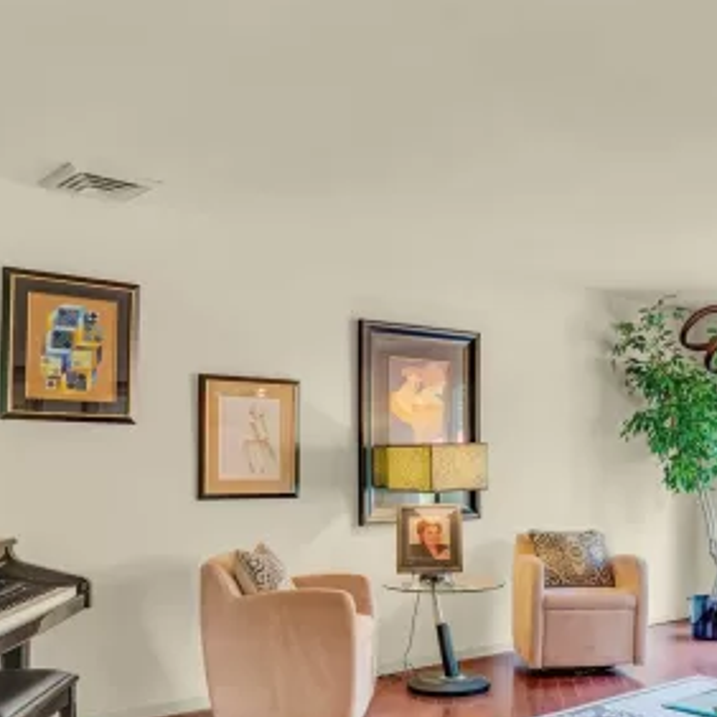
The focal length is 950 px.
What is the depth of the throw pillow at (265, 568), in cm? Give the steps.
Edges: (231, 568), (287, 568)
Physical span ~ 25.9 cm
Apparent span = 287 - 231 = 56 px
Distance = focal length * physical span / apparent span = 950 * 25.9 / 56 = 439.4 cm
